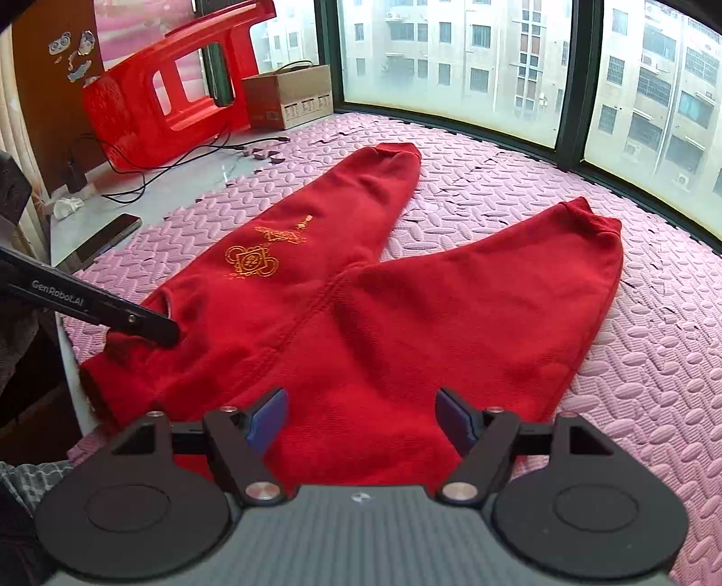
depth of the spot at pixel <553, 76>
424 millimeters
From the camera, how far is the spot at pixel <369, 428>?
171 millimeters
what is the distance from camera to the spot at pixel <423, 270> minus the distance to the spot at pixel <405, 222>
-99 millimeters
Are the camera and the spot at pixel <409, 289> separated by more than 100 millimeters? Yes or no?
Yes
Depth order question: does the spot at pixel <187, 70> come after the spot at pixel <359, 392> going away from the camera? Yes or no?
Yes
